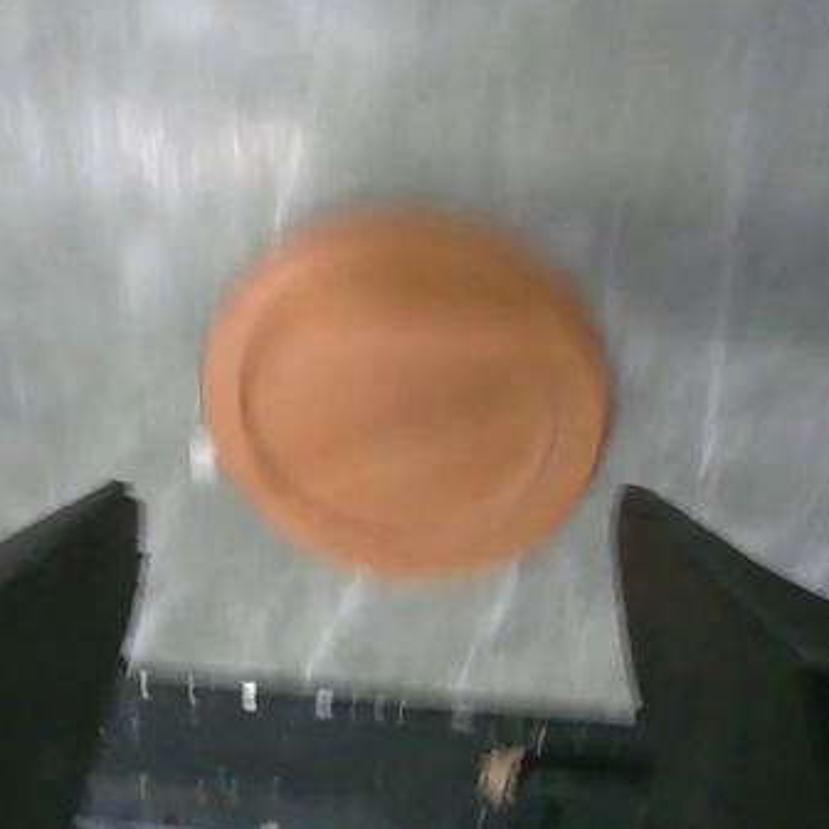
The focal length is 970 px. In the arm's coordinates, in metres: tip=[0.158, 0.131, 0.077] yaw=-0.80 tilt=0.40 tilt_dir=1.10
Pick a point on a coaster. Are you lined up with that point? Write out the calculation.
Coaster: pixel (405, 391)
Where the gripper would land: (429, 327)
Gap right in the picture ~ -0.005 m
Gap up in the picture ~ -0.015 m
Picture right, in the arm's axes = (cos(yaw), sin(yaw)) = (cos(-0.80), sin(-0.80)) = (0.697, -0.717)
Picture up, in the arm's axes = (-sin(yaw), cos(yaw)) = (0.717, 0.697)
Move = gap right * picture right + gap up * picture up = -0.005 * (0.697, -0.717) + (-0.015) * (0.717, 0.697) = (-0.014, -0.007) m
Target = tip + move = (0.158, 0.131) + (-0.014, -0.007) = (0.144, 0.124) m
Length of the move = sqrt((-0.014)**2 + (-0.007)**2) = 0.016 m
Lined up (within 0.02 m)? 0.016 < 0.02, so yes
